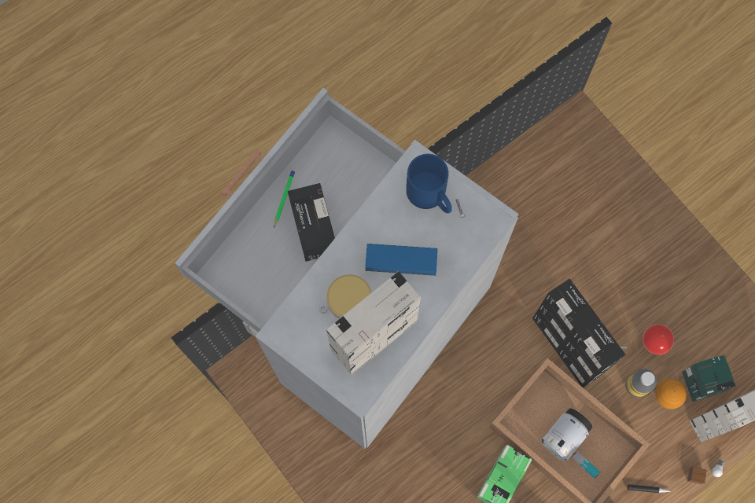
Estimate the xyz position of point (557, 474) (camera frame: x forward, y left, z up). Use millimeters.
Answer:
(2551, -407, -502)

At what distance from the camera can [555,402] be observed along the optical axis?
2.666 meters

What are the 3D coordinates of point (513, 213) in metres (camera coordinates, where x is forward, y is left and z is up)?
(2.188, -0.264, 0.074)

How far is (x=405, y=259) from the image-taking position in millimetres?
2135

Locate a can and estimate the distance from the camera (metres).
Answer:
(346,294), 2.110 metres

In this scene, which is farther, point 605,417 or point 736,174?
point 736,174

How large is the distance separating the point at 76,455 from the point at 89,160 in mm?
989

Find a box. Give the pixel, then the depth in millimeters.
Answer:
[504,476], 2552 millimeters

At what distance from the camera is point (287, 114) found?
12.743 feet

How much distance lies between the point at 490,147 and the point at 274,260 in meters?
0.723

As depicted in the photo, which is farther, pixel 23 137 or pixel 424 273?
pixel 23 137

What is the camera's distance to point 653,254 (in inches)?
108.89

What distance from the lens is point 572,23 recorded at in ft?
13.036

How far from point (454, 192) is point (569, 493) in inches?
32.31

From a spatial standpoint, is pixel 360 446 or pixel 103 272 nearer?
pixel 360 446

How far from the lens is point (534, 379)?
8.559ft

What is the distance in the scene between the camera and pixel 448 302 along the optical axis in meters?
2.142

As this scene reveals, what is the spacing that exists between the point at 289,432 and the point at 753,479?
1.680 meters

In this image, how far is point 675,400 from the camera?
261.0cm
